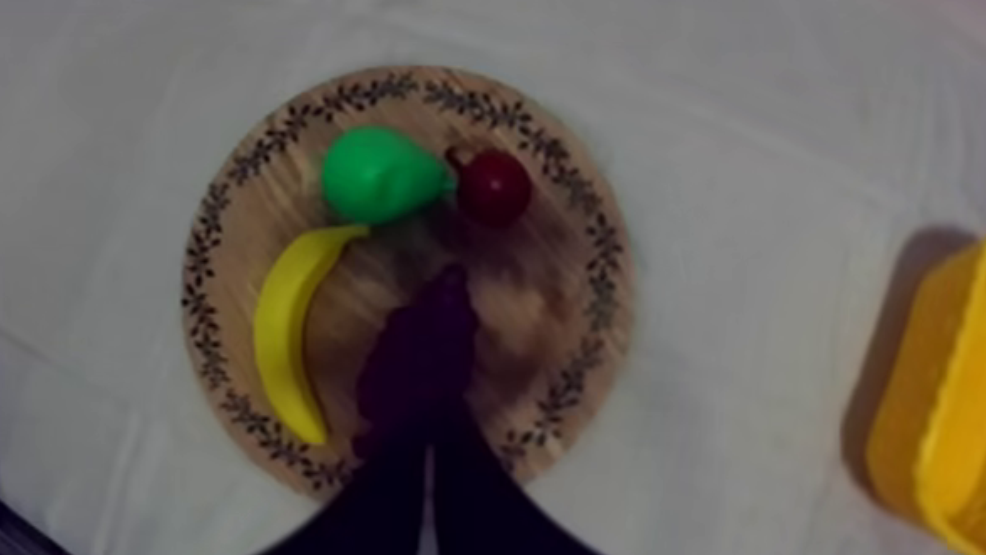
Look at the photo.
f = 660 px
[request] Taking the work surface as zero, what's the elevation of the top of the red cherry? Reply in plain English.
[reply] It reaches 4.7 cm.
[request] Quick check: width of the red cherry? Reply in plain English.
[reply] It measures about 4.5 cm.
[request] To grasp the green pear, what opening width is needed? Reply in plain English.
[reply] About 6.5 cm.
